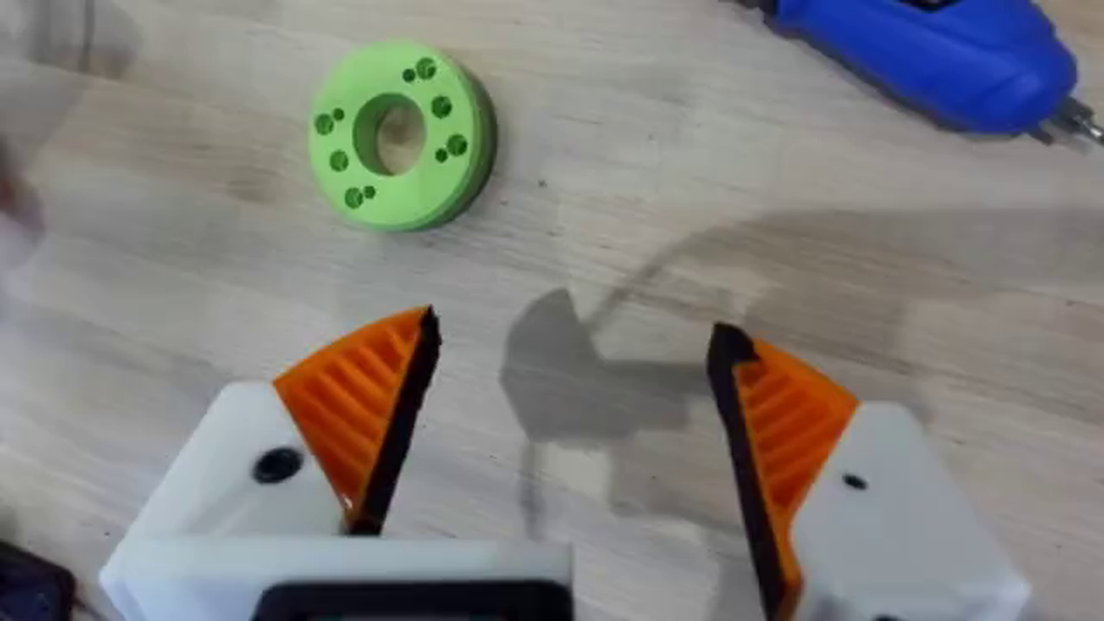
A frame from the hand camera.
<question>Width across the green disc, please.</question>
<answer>About 90 mm</answer>
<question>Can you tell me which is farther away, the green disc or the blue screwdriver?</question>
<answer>The green disc</answer>
